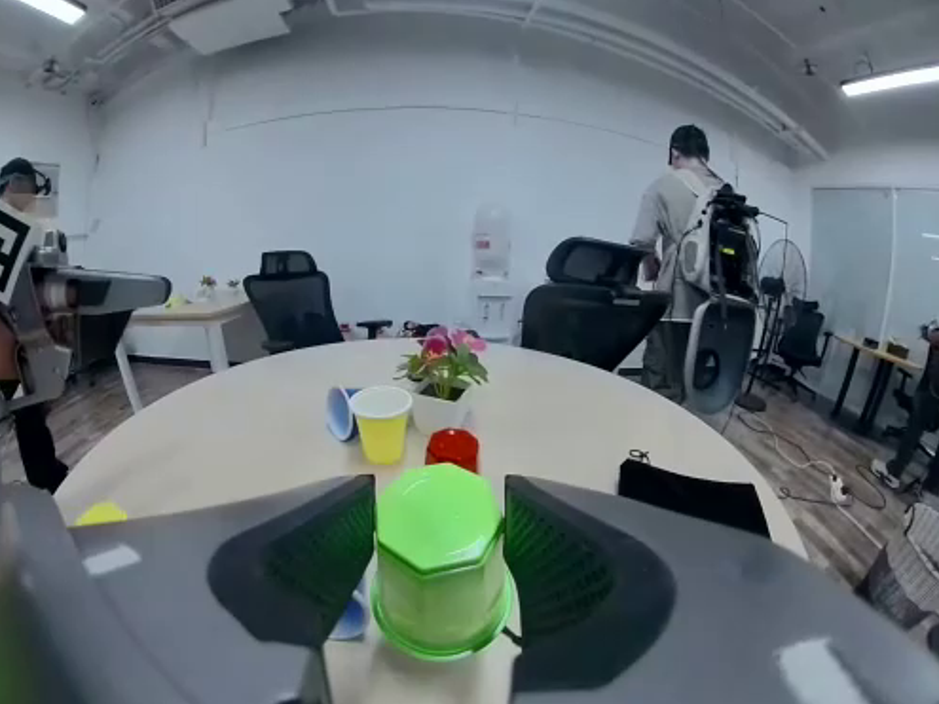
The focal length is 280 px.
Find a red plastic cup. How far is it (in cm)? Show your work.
Pixel: (450, 452)
Edges: (426, 443), (479, 453)
Apparent size = √((479 - 426)² + (453 - 443)²) = 54 px
Actual size ≈ 4.8 cm
Distance = focal length · actual size / apparent size = 280 · 4.8 / 54 = 24.9 cm
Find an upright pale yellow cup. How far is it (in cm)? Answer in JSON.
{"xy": [384, 422], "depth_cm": 29.8}
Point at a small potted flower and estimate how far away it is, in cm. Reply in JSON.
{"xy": [446, 357], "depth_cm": 35.2}
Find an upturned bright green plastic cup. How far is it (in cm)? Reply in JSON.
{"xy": [441, 581], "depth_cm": 9.0}
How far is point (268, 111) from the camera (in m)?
1.73
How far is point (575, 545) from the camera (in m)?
0.07
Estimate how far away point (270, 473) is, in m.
0.29
